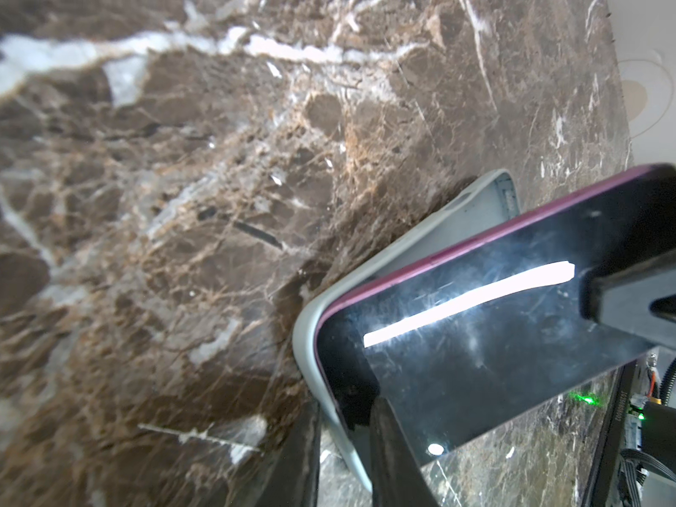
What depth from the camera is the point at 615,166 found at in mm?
311

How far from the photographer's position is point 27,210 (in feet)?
0.21

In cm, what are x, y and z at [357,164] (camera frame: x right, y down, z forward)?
(0.8, -3.3, 11.2)

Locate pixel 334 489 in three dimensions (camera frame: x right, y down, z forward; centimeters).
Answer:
(-0.1, 8.1, 10.4)

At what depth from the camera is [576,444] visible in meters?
0.24

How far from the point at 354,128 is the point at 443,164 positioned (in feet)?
0.18

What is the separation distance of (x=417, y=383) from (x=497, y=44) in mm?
191

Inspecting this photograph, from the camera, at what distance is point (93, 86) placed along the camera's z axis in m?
0.07

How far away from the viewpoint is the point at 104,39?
7.0 centimetres

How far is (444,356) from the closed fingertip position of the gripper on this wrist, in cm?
4.1

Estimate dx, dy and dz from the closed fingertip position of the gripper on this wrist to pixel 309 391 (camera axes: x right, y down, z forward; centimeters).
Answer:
(-1.1, -0.6, 0.5)

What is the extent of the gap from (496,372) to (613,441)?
0.961 feet

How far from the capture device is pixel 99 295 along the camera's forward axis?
6.9cm

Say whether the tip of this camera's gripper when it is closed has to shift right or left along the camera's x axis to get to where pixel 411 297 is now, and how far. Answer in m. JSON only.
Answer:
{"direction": "right", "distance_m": 0.023}

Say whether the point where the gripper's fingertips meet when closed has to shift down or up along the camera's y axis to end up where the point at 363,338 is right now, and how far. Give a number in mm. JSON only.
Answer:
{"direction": "up", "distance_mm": 25}

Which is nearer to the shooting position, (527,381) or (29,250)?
(29,250)

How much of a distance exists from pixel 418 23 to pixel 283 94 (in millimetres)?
84

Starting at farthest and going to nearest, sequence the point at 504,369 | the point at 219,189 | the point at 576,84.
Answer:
the point at 576,84 → the point at 504,369 → the point at 219,189

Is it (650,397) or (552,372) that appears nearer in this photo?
(552,372)

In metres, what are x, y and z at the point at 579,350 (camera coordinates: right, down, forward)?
(0.096, 0.036, 0.111)

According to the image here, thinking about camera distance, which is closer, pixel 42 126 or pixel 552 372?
pixel 42 126

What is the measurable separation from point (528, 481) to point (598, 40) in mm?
381

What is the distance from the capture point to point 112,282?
7.0cm

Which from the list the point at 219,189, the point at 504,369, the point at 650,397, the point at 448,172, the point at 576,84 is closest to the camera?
the point at 219,189

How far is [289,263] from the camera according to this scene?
0.314ft

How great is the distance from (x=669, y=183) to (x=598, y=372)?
0.07 metres

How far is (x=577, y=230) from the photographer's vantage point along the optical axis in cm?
10.2
